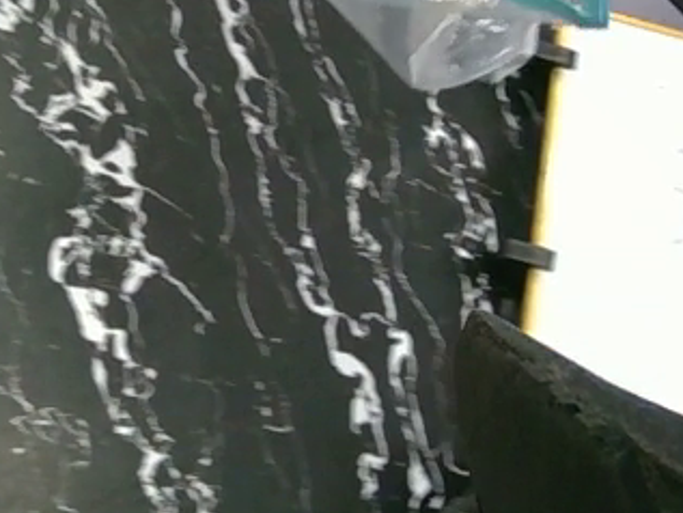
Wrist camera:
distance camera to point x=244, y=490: 45.3 centimeters
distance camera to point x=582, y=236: 62.3 centimeters
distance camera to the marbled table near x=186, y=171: 44.6 centimeters
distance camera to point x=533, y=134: 67.8 centimeters
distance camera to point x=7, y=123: 37.7 centimeters
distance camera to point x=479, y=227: 61.9 centimeters
